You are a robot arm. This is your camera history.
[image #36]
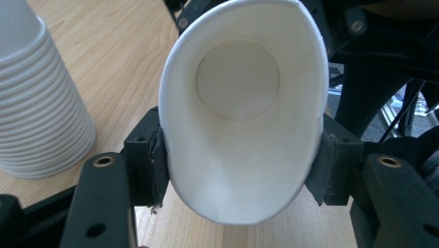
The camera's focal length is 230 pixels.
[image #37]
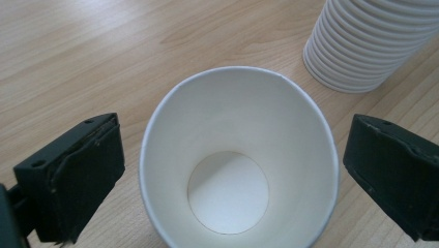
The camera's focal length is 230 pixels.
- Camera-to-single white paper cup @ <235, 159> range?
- about 15.9 centimeters
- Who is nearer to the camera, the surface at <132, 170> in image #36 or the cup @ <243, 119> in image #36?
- the surface at <132, 170> in image #36
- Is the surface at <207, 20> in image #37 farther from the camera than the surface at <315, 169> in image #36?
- yes
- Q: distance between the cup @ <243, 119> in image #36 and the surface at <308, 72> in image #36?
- about 6.8 centimeters
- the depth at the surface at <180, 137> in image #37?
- about 11.3 centimeters
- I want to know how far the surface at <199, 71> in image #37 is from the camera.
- about 19.5 centimeters
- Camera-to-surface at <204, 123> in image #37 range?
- about 12.3 centimeters
